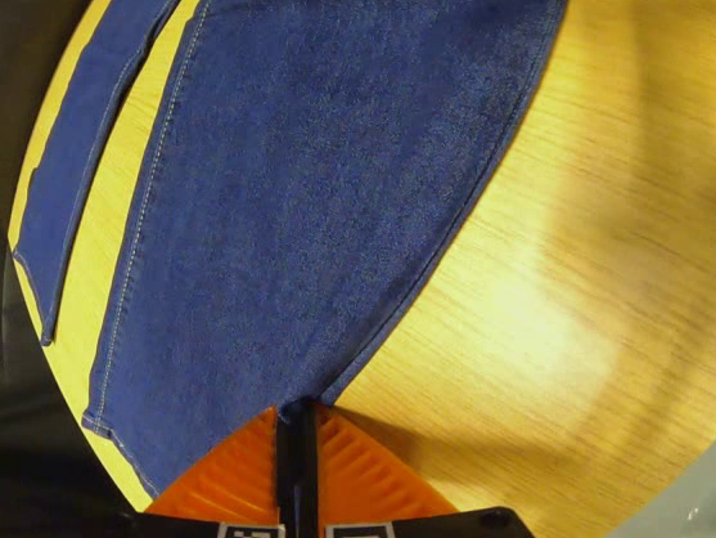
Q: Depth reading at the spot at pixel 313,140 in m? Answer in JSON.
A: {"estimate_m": 0.15}
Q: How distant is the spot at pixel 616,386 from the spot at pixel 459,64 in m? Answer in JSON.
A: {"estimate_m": 0.12}
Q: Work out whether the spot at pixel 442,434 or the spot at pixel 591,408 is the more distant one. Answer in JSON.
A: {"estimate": "spot at pixel 442,434"}
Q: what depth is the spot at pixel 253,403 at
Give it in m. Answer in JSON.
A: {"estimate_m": 0.16}
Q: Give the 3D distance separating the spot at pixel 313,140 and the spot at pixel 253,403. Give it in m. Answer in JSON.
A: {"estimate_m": 0.12}
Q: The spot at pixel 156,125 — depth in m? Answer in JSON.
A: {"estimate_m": 0.21}
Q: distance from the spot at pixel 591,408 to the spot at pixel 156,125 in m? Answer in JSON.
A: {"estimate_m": 0.26}
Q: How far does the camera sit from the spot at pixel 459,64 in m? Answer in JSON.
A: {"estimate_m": 0.11}
